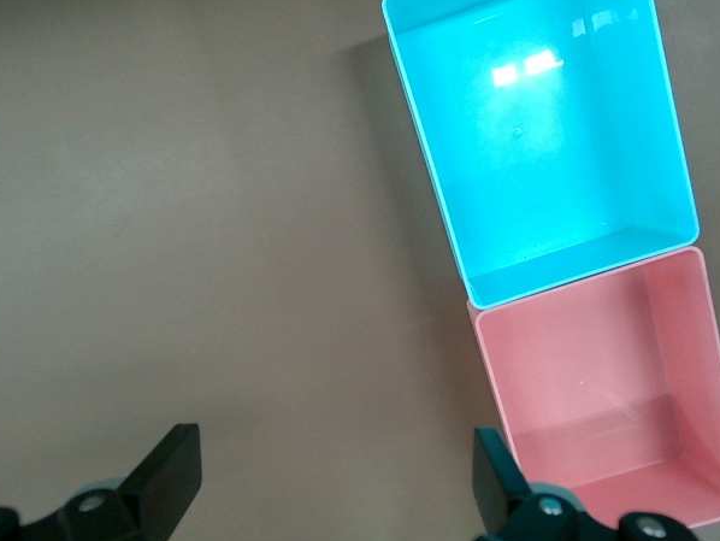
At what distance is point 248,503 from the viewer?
63.5cm

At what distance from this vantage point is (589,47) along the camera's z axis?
1.731 feet

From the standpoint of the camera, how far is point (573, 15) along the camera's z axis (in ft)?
1.713

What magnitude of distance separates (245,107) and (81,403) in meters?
0.436

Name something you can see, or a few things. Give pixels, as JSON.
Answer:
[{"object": "blue bin", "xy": [459, 235]}]

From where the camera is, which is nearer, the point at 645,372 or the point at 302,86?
the point at 302,86

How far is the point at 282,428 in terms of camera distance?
24.19 inches

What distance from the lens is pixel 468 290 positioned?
486mm

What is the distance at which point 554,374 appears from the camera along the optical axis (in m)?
0.596

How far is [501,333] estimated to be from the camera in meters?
0.588

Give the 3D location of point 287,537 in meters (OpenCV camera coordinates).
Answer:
(-0.100, 0.369, 0.643)

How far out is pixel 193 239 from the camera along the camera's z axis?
0.574 metres

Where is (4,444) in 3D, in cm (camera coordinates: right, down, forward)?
(-47.2, 23.1, 62.7)

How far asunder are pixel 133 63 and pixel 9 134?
17.4 centimetres

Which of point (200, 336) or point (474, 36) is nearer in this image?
point (474, 36)

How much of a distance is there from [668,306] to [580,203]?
16.1 centimetres

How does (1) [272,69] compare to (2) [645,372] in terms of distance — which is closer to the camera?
(1) [272,69]

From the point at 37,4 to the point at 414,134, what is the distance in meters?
0.452
